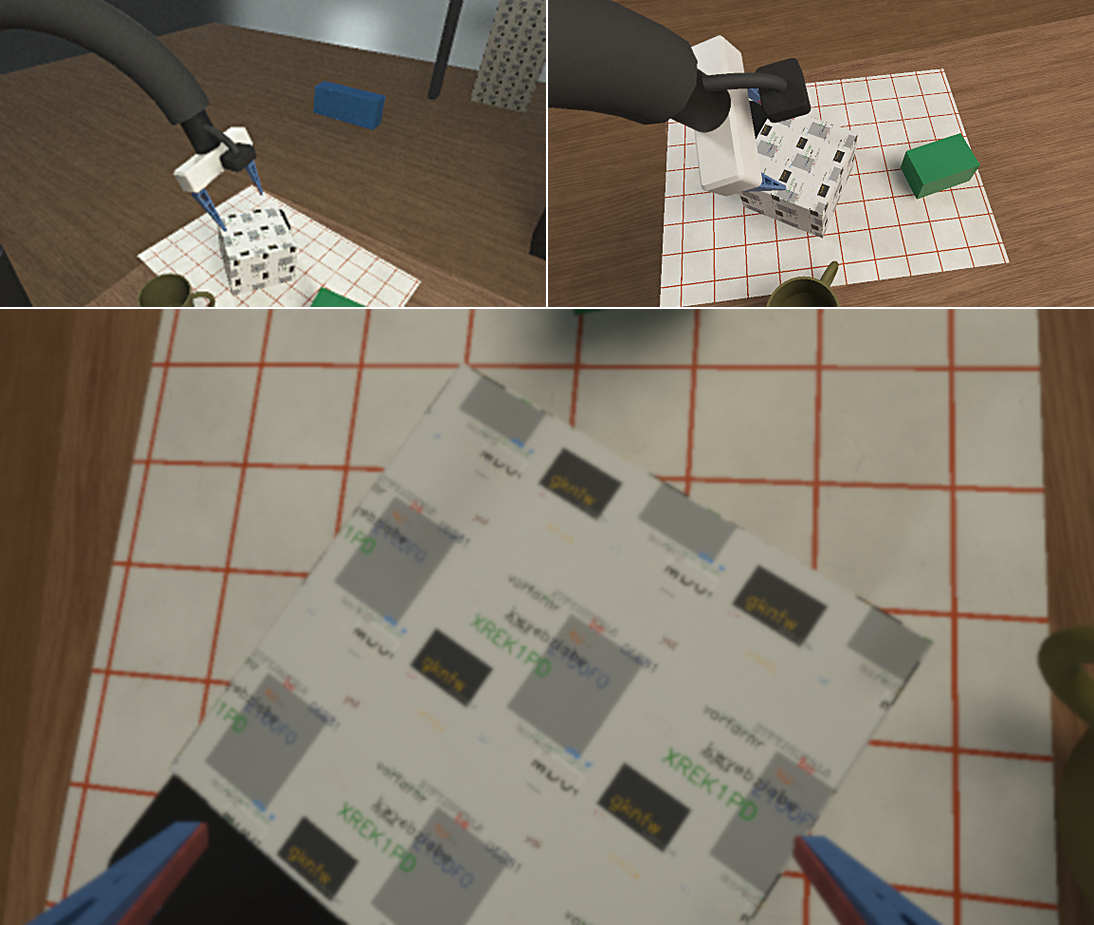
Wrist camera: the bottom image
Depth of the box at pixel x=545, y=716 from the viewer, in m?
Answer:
Looks like 0.163 m.
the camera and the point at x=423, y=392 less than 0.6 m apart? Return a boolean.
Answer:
true
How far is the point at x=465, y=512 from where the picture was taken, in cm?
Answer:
I'd estimate 17.3 cm.
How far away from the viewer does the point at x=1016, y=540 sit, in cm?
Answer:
The depth is 24.5 cm.
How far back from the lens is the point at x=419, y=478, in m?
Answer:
Roughly 0.176 m.
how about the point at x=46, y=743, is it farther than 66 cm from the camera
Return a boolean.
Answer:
false
